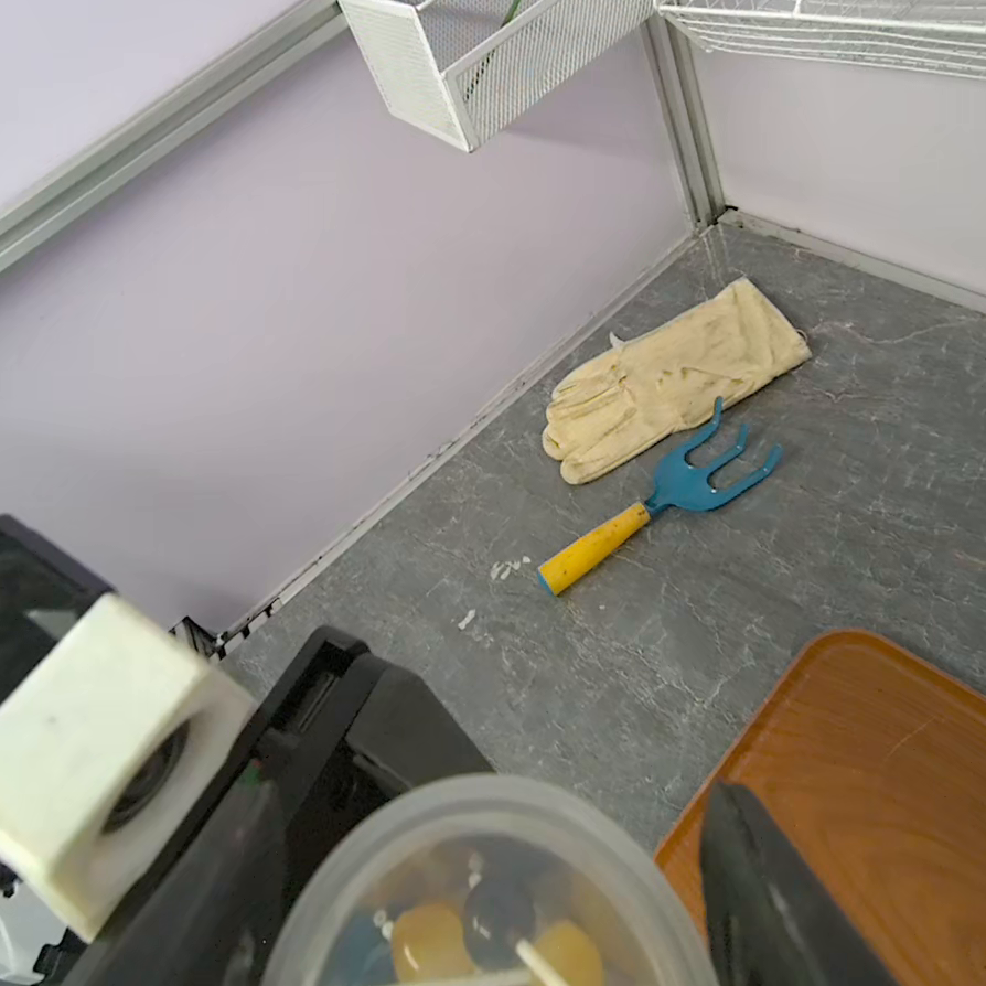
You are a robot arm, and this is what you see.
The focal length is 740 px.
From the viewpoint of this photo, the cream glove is 698 mm away.
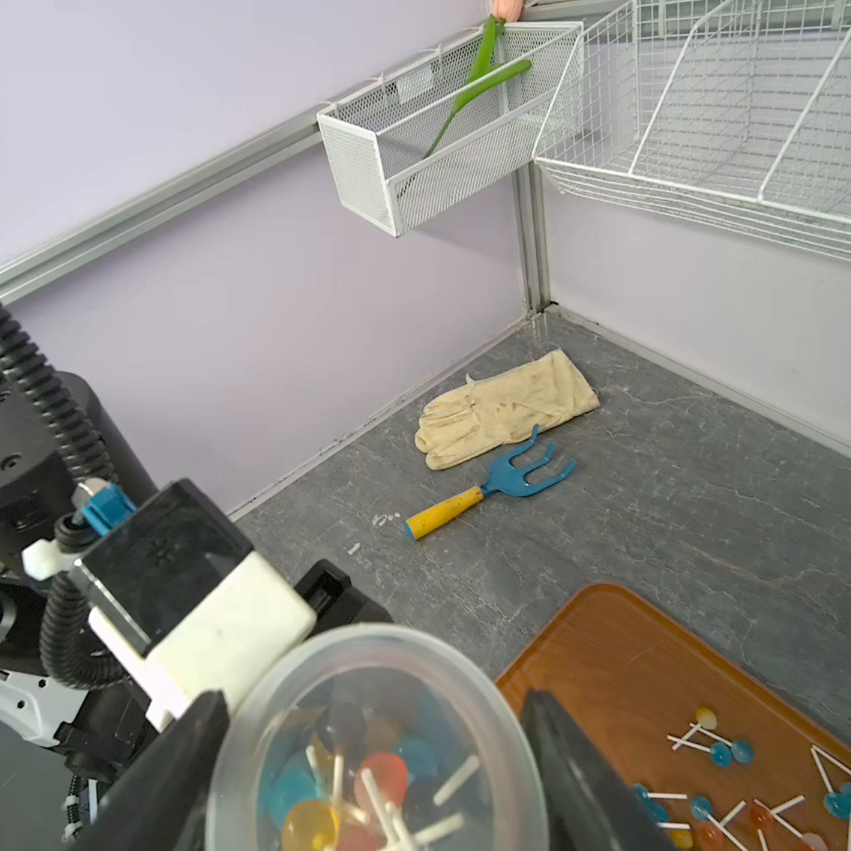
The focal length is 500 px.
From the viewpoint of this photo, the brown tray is 456 mm away.
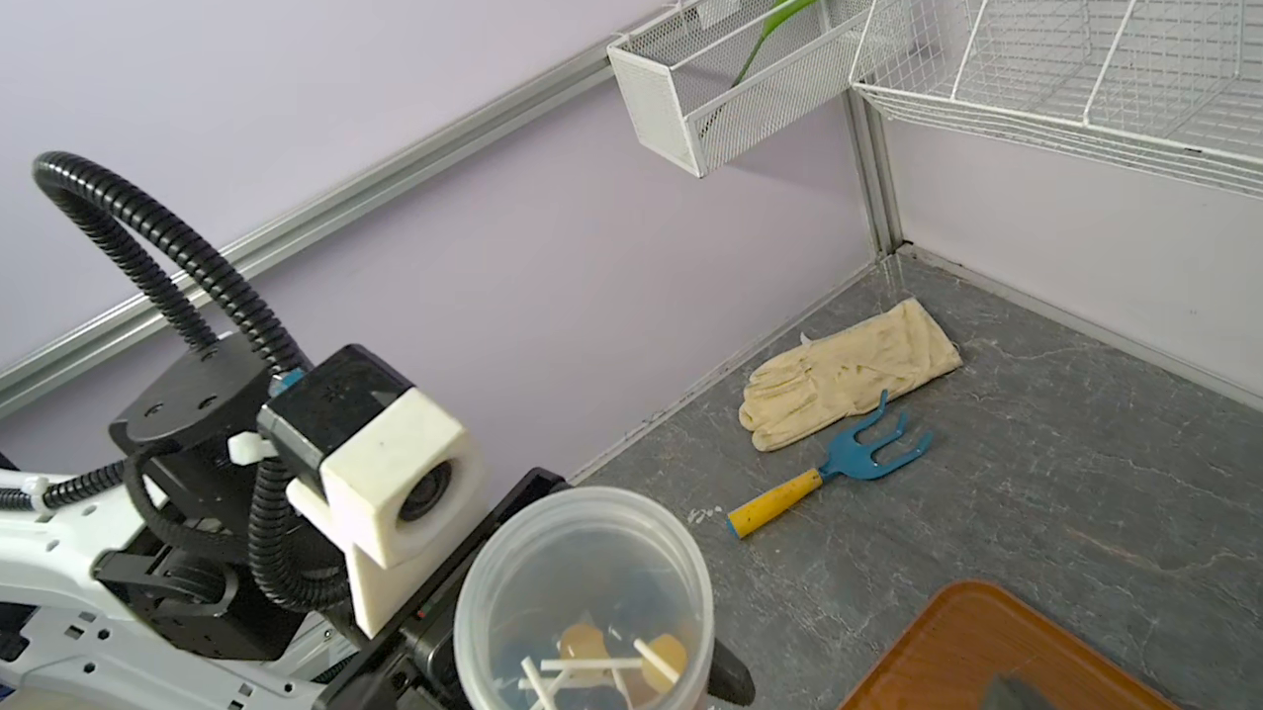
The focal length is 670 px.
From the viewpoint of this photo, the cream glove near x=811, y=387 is 763 mm away.
